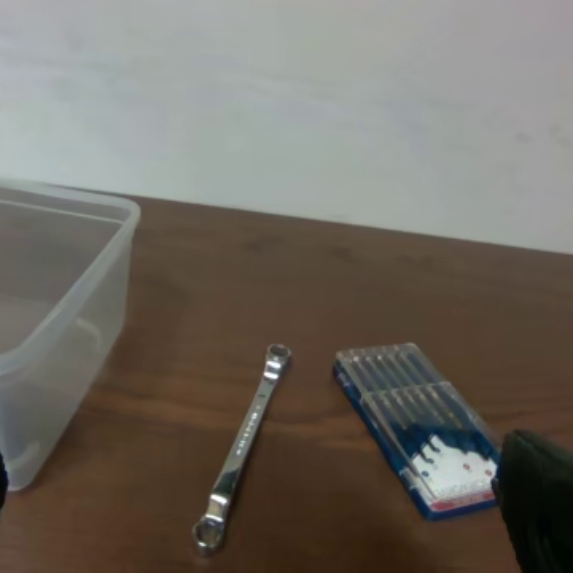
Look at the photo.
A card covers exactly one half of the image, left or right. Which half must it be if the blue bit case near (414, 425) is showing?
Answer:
Left.
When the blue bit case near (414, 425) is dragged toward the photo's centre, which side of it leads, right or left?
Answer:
Left.
